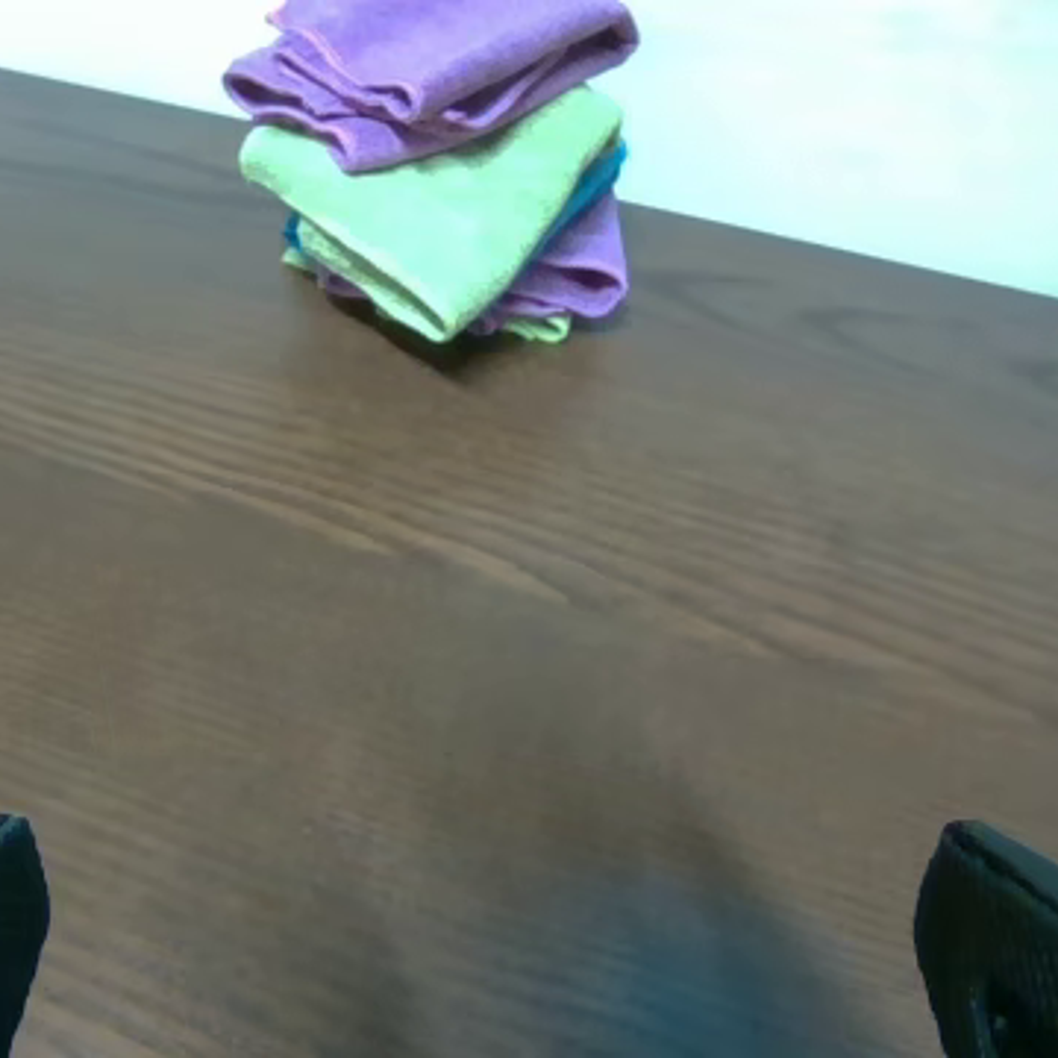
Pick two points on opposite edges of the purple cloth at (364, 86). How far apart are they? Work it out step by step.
Actual size ≈ 14.7 cm
Edges: (224, 86), (571, 86)
Apparent size = 571 − 224 = 347 px
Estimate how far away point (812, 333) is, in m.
0.491
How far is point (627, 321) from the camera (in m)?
0.479
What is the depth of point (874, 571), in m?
0.359
